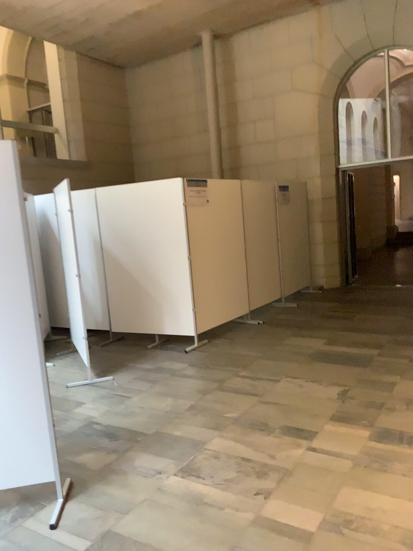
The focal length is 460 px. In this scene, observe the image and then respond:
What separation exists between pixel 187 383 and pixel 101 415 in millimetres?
870

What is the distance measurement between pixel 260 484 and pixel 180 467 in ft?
1.66

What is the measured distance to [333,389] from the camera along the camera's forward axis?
3.70m

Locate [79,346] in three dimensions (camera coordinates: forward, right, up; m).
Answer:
(4.25, -1.19, -0.67)

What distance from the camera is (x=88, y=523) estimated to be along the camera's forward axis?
2.30m

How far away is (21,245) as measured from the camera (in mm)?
2330

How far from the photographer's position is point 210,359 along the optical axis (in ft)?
15.7

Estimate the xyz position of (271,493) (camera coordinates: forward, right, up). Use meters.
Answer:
(2.42, 0.34, -1.16)

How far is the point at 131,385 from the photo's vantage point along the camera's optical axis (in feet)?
13.8

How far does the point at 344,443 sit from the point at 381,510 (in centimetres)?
64

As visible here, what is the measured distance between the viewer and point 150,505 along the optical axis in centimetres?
239

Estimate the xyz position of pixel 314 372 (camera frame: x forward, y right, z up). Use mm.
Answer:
(4125, 962, -887)

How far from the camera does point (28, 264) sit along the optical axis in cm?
234

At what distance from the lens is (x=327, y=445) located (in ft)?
9.36

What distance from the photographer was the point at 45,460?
8.14 feet

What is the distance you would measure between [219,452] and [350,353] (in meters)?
2.18
